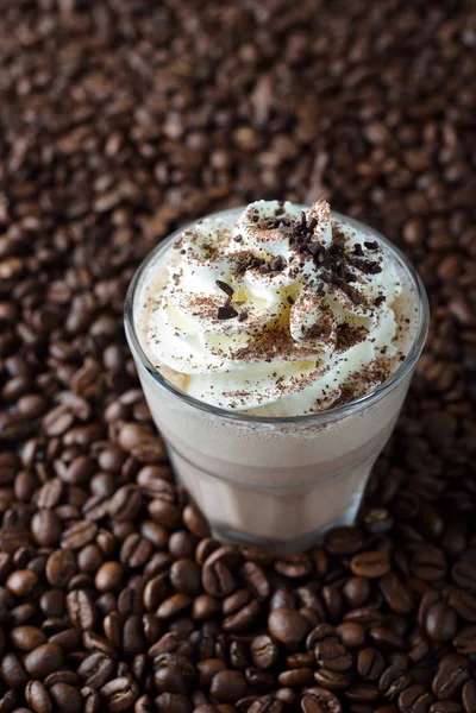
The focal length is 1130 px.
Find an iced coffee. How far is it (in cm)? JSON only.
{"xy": [276, 364], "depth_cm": 29.3}
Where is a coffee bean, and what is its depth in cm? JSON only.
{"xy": [218, 573], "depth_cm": 33.8}
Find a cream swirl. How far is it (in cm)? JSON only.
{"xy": [274, 311], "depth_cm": 29.9}
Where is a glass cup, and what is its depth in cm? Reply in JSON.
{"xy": [275, 450], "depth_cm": 29.8}
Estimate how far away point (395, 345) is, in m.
0.307
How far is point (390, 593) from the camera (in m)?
0.337
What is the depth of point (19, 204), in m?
0.455
